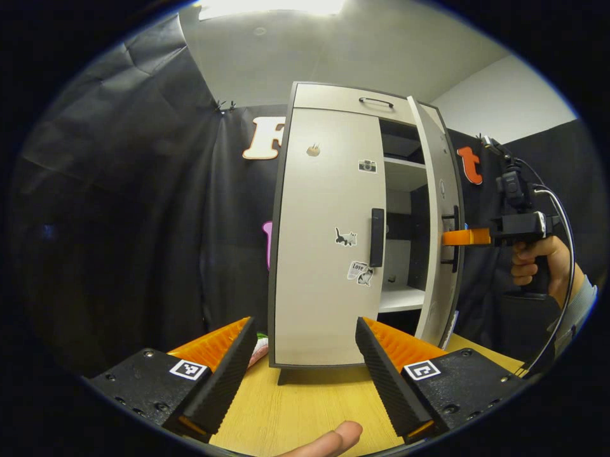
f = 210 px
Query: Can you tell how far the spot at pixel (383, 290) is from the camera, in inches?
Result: ~25.4 in
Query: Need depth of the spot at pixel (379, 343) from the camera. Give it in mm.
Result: ~101 mm
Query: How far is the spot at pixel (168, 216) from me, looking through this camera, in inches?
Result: ~25.3 in
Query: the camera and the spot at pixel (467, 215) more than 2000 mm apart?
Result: no
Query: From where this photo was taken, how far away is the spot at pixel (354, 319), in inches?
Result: ~17.9 in
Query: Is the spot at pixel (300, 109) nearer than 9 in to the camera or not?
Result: no
